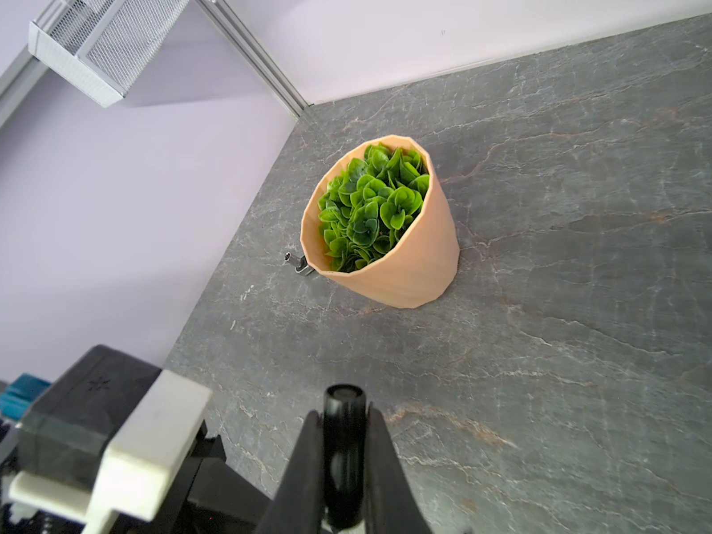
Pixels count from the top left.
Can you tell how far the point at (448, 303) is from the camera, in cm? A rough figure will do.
Approximately 31 cm.
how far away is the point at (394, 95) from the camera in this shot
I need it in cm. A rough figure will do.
Approximately 51 cm.
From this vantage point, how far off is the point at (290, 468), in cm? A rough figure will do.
Approximately 7 cm.
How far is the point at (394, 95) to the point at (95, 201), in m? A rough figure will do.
Approximately 0.55 m.
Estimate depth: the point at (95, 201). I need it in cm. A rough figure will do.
Approximately 50 cm.
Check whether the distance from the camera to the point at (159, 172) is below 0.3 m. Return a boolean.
False
